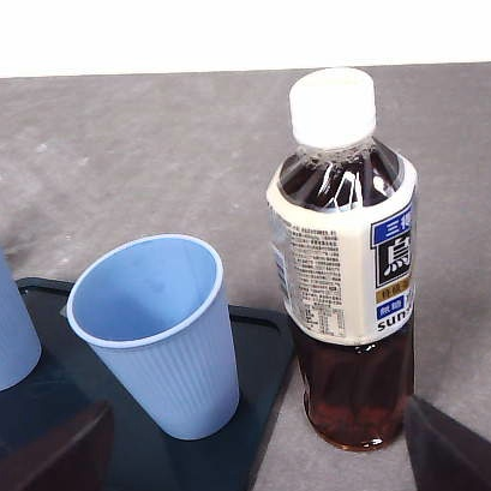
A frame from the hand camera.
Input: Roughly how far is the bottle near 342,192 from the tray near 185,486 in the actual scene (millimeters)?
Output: Around 199 mm.
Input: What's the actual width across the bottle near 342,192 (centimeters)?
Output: It's about 5.6 cm across.
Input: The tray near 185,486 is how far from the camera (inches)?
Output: Its depth is about 12.2 in.
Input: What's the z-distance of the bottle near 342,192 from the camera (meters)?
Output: Its depth is about 0.200 m.
